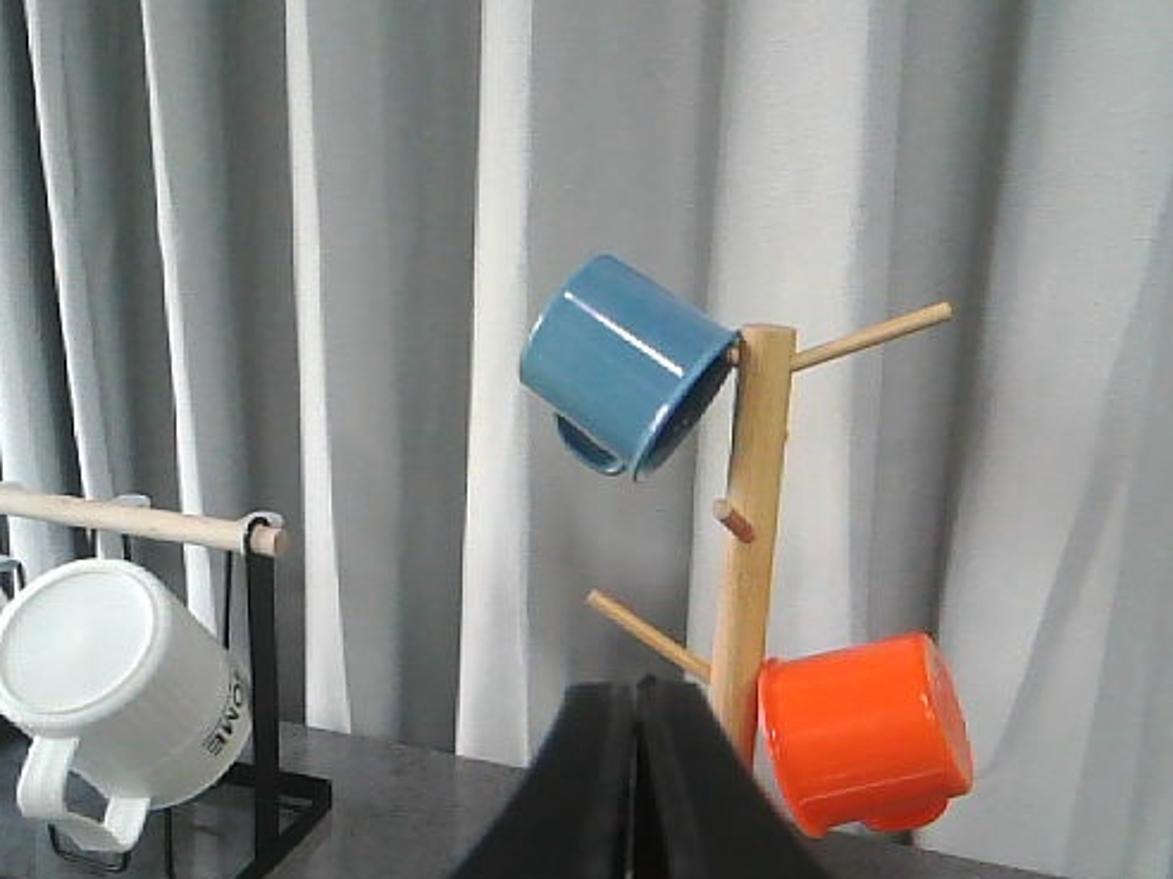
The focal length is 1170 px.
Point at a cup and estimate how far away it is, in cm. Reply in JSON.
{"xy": [628, 363], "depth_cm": 46.0}
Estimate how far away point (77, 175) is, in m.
0.68
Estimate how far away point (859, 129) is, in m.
0.55
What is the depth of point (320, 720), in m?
0.74
